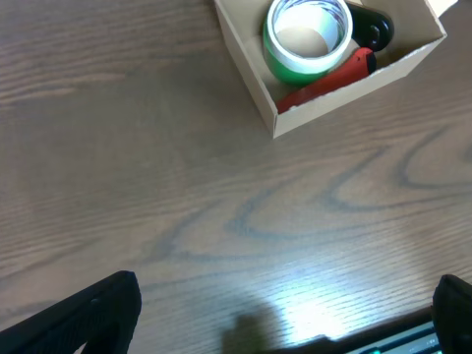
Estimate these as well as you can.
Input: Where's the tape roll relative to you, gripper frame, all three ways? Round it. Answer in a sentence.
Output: That's 4 cm right, 8 cm up and 33 cm forward.
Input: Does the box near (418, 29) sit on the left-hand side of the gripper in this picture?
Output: no
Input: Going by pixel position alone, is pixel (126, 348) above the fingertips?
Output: No.
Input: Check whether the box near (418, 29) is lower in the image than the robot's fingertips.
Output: No.
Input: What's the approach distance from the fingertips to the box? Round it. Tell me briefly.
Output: The box: 30 cm.
